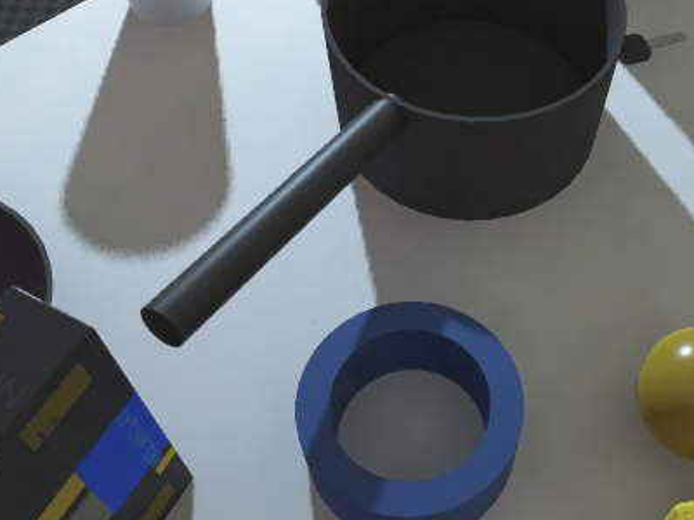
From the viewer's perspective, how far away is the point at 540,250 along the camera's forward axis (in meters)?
0.53

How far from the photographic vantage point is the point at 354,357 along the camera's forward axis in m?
0.46

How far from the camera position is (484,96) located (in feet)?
1.93

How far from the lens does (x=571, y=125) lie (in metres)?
0.49

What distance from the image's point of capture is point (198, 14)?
643 millimetres

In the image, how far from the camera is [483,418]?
0.47 m

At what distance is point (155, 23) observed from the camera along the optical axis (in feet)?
2.10

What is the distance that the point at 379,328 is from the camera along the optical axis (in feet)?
1.50

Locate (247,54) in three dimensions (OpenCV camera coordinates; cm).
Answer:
(-6.5, -13.6, 62.3)

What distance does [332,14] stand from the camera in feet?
1.74
